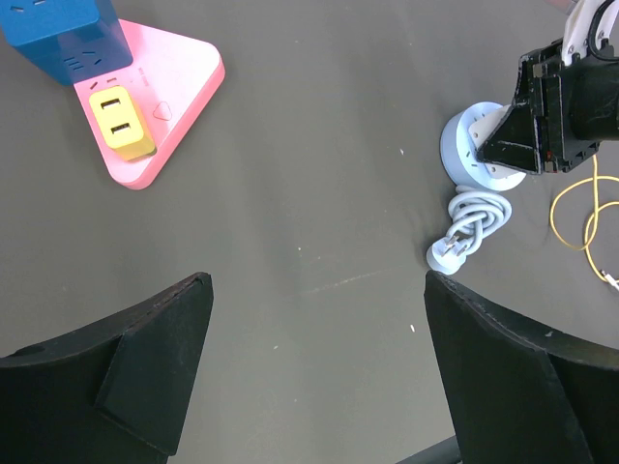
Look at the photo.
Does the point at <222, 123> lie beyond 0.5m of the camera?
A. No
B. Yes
A
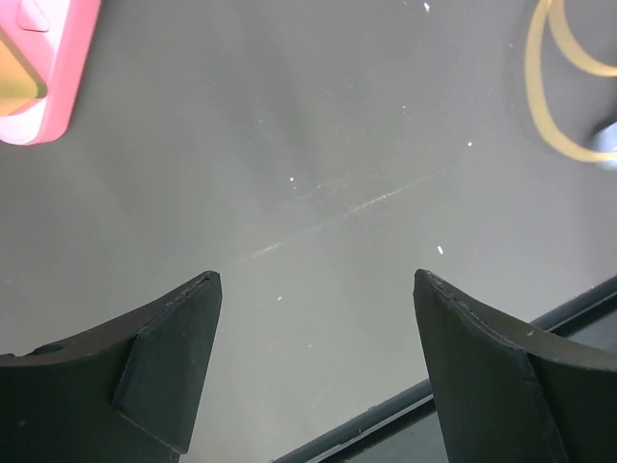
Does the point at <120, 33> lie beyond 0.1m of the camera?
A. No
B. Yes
B
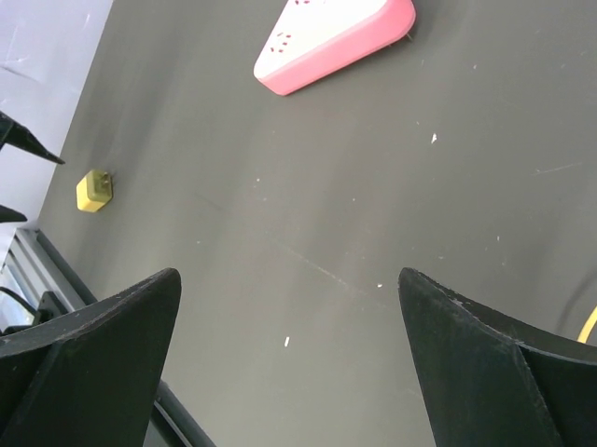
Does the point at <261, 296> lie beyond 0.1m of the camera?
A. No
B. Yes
B
